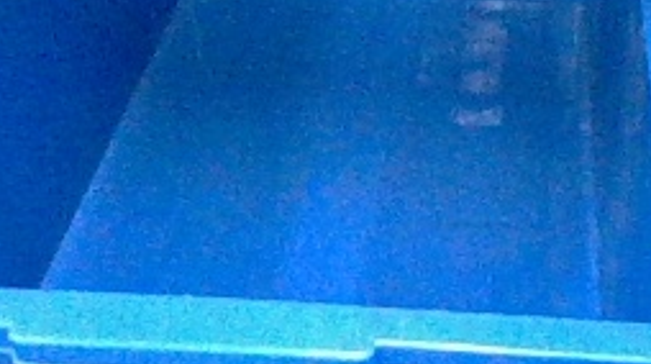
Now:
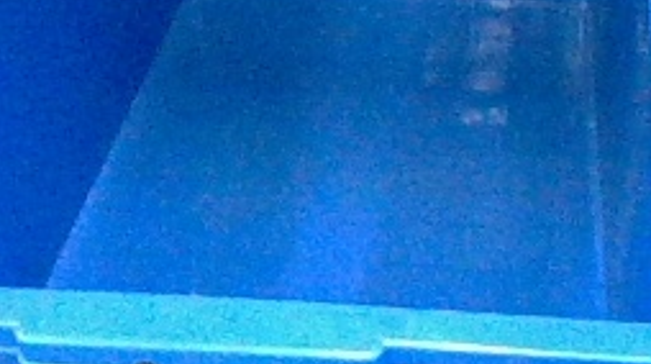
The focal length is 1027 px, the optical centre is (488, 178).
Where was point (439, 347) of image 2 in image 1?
[431, 347]
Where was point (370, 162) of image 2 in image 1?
[365, 164]
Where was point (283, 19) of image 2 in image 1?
[278, 20]
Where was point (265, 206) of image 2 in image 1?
[260, 207]
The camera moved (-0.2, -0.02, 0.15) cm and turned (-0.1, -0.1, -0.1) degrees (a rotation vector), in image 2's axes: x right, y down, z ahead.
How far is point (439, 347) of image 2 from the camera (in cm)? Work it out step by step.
Match in image 1: (431, 347)
Lens distortion: small
Without the rotation = (431, 347) rotated by (0.1, 0.1, 0.1) degrees = (433, 345)
Shift in x = 433 - 439 = -6 px, too small to triangulate
Estimated depth ≈ 31.8 cm
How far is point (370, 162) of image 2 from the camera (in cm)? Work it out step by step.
Match in image 1: (365, 164)
Lens distortion: small
Without the rotation = (365, 164) rotated by (0.1, 0.1, 0.1) degrees = (367, 162)
Shift in x = 367 - 370 = -3 px, too small to triangulate
Estimated depth ≈ 63.2 cm
